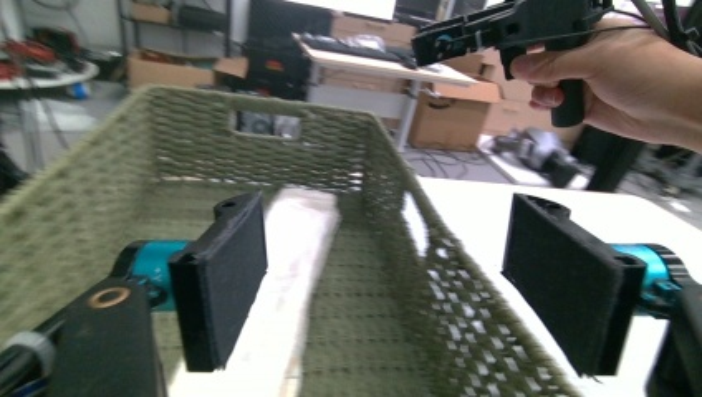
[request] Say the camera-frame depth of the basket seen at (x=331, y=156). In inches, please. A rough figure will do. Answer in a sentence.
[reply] Along the camera's viewing axis, the basket seen at (x=331, y=156) is 18 in out.
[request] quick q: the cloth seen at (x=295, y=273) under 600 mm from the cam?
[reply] yes
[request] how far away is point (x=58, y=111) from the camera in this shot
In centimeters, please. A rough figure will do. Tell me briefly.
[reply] Point (x=58, y=111) has a depth from the camera of 207 cm.
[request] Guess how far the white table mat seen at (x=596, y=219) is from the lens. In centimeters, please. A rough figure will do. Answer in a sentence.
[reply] The distance from the camera to the white table mat seen at (x=596, y=219) is 59 cm.
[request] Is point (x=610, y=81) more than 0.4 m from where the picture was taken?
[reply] no
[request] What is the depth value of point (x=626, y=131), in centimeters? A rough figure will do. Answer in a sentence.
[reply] Relative to the camera, point (x=626, y=131) sits at a depth of 26 cm.
